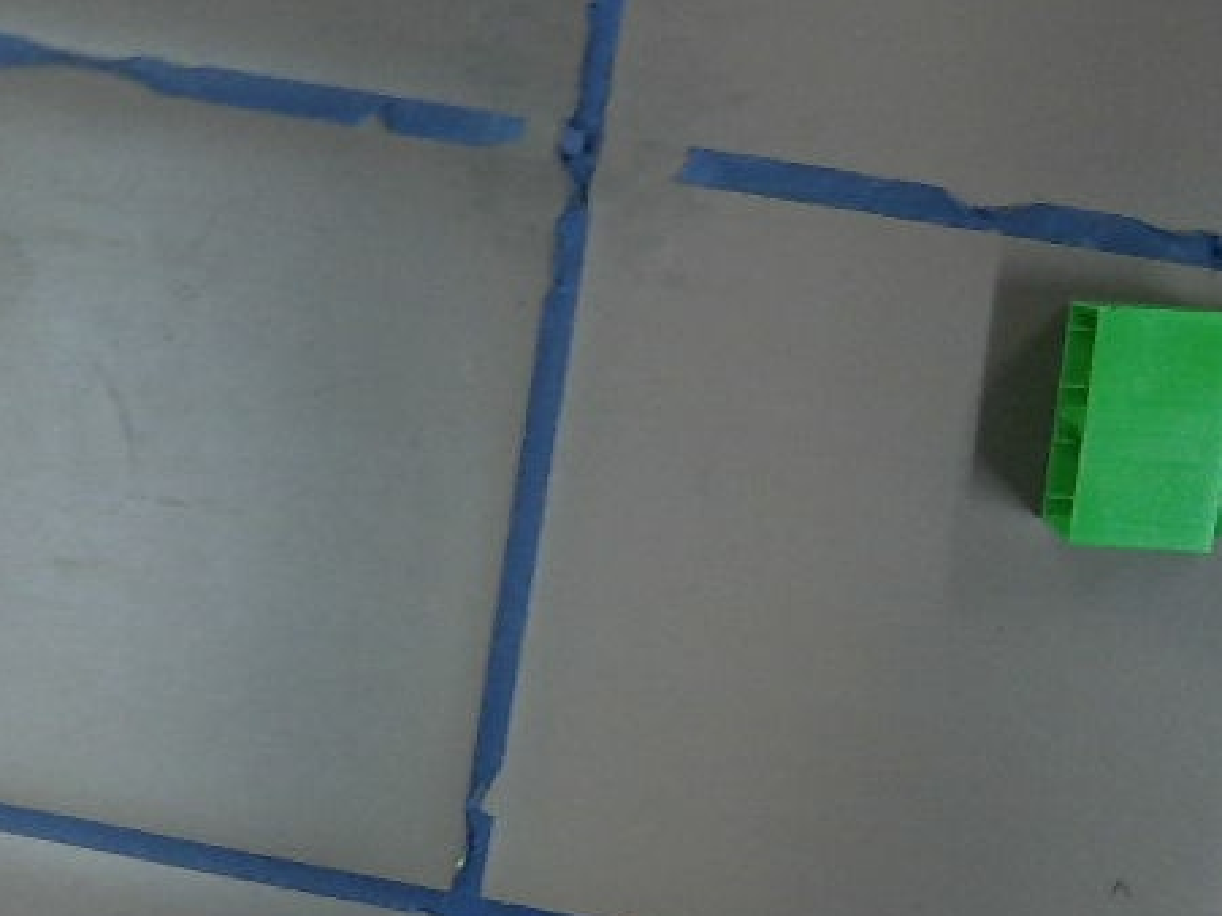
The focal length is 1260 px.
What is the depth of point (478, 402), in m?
0.370
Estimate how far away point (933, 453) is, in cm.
36.0
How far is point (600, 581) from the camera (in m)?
0.379
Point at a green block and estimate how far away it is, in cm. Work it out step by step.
Position in the image: (1147, 464)
Edge pixels: (1161, 549), (1193, 310)
Size in pixels = sqrt((1193 - 1161)**2 + (549 - 310)**2) = 241 px
Physical size ~ 6.1 cm
Distance from the camera = focal length * physical size / size in pixels = 1260 * 6.1 / 241 = 31.9 cm
